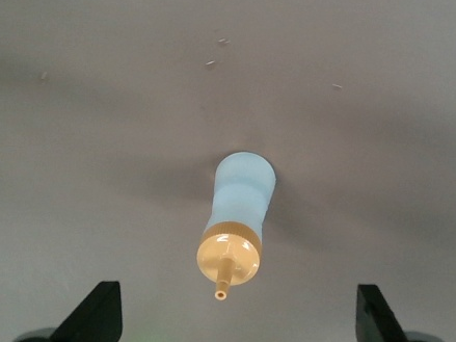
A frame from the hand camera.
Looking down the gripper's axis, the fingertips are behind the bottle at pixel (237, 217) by 18cm.
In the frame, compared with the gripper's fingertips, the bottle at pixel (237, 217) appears higher.
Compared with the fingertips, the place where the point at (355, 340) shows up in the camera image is lower.
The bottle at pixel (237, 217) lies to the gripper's left.
